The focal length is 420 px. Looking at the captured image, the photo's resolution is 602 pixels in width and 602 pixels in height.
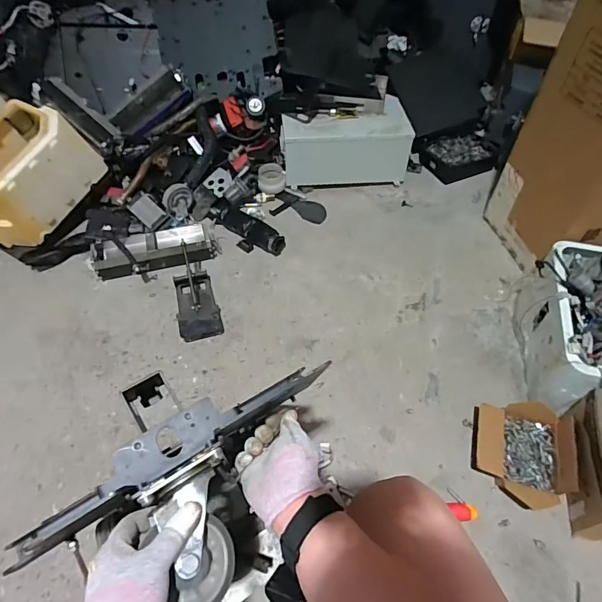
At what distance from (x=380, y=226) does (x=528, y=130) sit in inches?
19.20

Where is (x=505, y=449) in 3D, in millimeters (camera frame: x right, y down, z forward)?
(444, 322, 908)

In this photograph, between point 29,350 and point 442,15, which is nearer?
point 29,350

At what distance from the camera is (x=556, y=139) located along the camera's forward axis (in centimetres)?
100.2

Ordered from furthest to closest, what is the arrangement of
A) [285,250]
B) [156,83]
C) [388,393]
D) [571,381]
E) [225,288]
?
[156,83] > [285,250] > [225,288] > [388,393] > [571,381]

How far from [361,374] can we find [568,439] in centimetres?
45.8

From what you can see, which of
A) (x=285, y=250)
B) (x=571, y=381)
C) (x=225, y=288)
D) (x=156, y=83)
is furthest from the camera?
(x=156, y=83)

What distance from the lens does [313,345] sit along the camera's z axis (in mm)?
1090

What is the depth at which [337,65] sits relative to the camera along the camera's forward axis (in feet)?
4.743

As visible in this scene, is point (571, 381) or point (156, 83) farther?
point (156, 83)

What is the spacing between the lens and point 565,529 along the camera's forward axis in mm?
830

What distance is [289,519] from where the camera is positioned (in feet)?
1.348

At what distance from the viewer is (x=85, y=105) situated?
1.461 metres

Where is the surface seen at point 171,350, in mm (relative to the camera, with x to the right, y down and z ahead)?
(-345, 131, 1110)

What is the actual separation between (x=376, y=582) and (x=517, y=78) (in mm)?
1562

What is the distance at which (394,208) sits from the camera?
4.711 feet

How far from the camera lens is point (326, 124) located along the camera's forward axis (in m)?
1.361

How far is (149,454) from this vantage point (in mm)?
497

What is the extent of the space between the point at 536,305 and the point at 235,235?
886mm

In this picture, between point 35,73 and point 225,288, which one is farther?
point 35,73

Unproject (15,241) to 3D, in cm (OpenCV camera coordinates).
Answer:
(-87.8, -18.4, 128.7)

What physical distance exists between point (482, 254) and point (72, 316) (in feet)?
3.948

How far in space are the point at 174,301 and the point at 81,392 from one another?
1.092 feet
